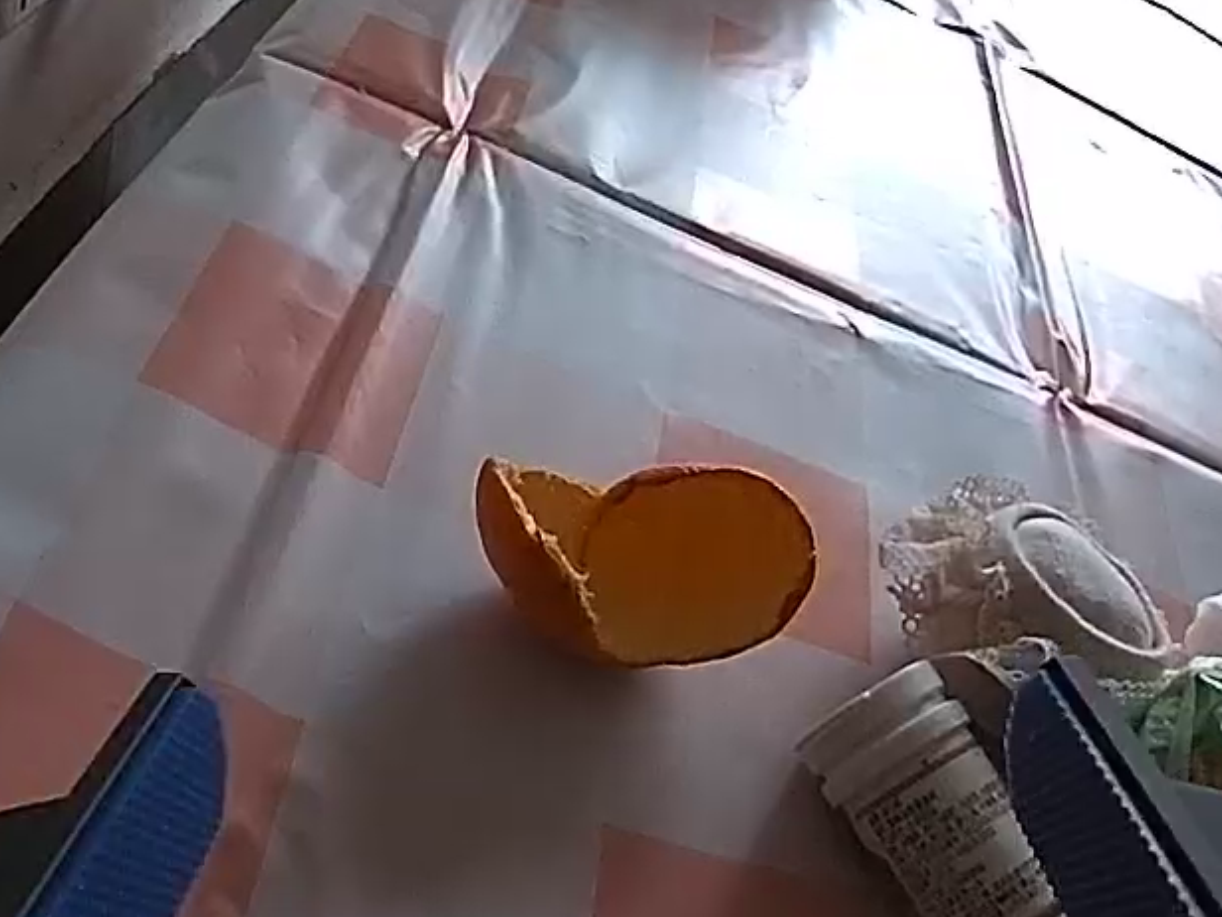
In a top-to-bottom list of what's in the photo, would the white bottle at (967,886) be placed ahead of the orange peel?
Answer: No.
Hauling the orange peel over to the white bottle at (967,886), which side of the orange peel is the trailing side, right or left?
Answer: Left.
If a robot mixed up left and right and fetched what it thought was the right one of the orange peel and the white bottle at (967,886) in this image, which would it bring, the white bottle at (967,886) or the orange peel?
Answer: The orange peel.
